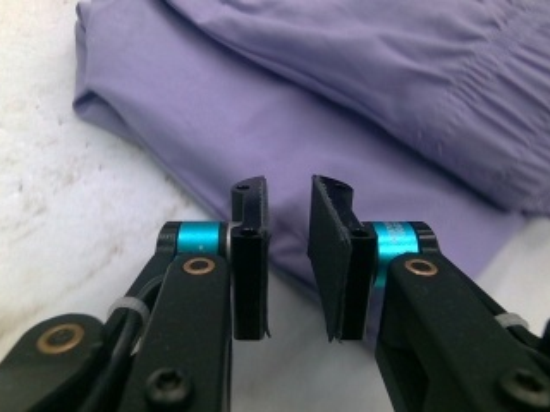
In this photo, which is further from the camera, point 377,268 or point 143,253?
point 143,253

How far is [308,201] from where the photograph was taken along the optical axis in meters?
0.105

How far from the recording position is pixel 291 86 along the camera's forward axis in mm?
129

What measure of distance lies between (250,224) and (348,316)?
0.028 meters

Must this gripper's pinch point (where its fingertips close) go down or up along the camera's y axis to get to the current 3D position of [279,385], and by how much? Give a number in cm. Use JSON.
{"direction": "down", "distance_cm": 3.8}

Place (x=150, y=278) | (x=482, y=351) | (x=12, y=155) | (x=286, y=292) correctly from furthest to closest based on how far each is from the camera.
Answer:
1. (x=12, y=155)
2. (x=286, y=292)
3. (x=150, y=278)
4. (x=482, y=351)

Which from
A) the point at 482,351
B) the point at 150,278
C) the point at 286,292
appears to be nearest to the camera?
the point at 482,351

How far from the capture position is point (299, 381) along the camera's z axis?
95 millimetres

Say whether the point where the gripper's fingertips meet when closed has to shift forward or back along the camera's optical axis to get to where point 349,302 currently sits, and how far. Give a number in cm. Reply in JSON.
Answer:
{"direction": "back", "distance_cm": 3.6}

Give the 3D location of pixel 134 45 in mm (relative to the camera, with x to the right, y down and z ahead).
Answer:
(-45, -52, 118)

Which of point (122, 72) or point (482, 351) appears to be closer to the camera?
point (482, 351)

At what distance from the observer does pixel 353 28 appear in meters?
0.117

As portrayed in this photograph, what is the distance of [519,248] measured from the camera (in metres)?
0.123

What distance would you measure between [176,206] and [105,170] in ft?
0.092

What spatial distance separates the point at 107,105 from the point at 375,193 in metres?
0.095

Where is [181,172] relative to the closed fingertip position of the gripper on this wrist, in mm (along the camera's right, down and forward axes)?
(-33, -18, 0)

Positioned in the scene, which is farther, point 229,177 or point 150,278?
point 229,177

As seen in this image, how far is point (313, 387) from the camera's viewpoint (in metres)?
0.095

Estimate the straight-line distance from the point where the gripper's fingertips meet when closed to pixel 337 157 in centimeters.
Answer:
2.7

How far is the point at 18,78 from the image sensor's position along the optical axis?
135 millimetres

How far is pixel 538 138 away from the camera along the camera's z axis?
0.109 metres

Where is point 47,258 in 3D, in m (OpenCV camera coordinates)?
(-0.065, 0.015, 0.103)

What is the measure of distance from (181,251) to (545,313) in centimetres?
10.7

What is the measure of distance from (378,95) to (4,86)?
13.3 centimetres

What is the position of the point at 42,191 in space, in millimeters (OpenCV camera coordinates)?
(-73, -5, 113)

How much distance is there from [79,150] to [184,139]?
0.142ft

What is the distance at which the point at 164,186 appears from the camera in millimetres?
119
